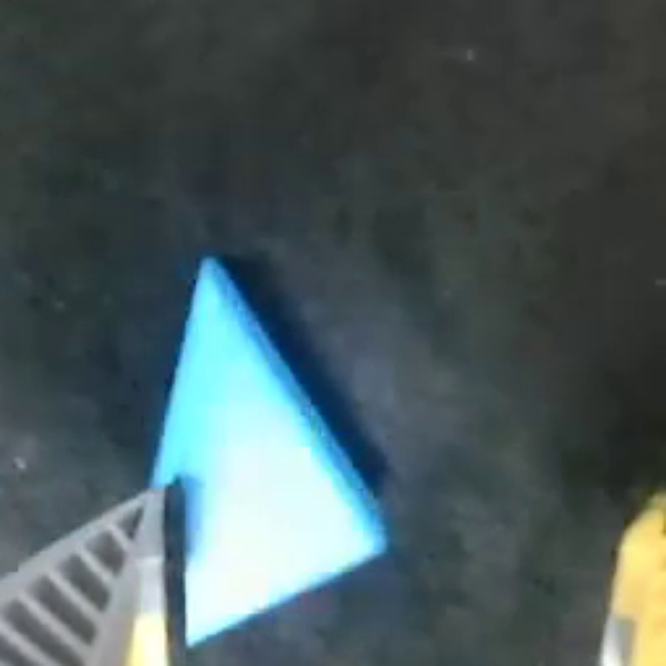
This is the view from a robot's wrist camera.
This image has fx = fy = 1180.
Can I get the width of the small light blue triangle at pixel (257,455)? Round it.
Best guess: 2 cm.
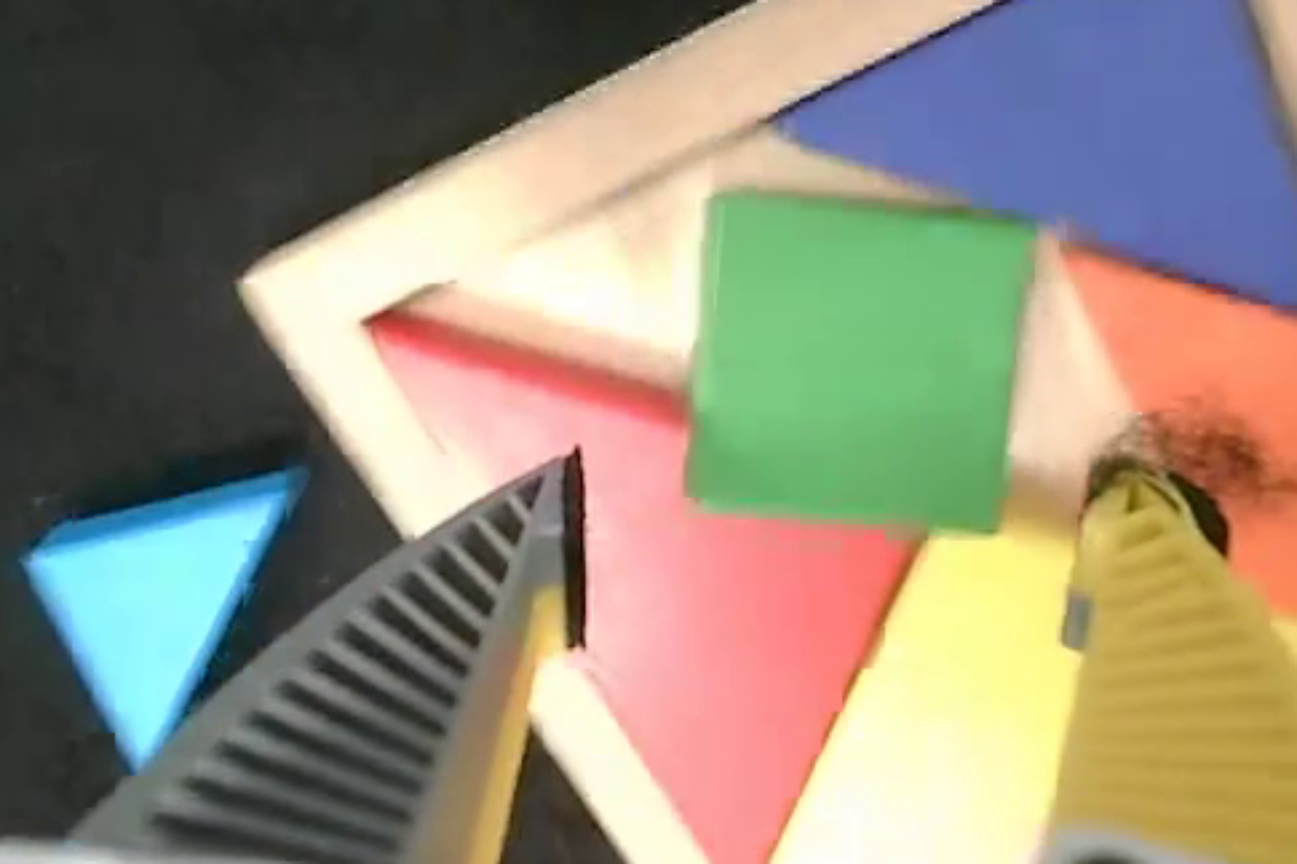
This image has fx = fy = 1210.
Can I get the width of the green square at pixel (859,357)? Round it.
Best guess: 3 cm.
